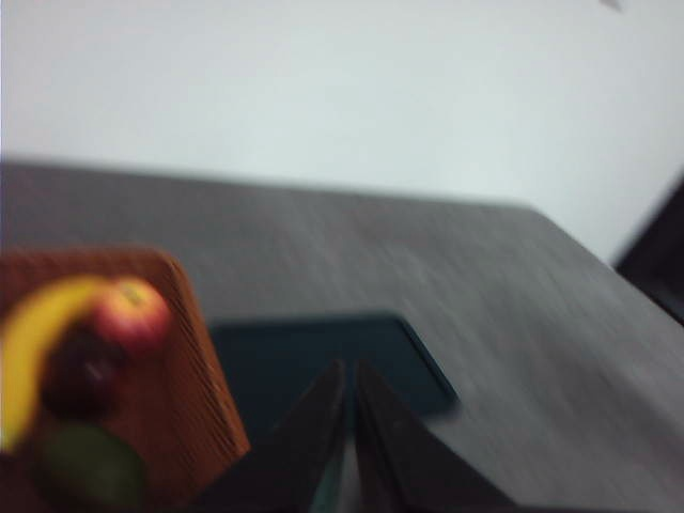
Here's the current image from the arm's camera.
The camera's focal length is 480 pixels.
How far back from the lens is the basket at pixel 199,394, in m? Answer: I'd say 0.396 meters.
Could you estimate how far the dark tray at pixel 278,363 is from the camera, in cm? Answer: Maybe 51.3 centimeters.
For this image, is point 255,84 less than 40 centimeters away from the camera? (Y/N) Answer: N
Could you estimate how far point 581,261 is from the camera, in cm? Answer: Point 581,261 sits about 103.6 centimeters away.
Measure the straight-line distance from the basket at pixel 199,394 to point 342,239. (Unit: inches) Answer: roughly 16.2 inches
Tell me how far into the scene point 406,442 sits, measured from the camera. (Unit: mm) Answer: Around 82 millimeters.
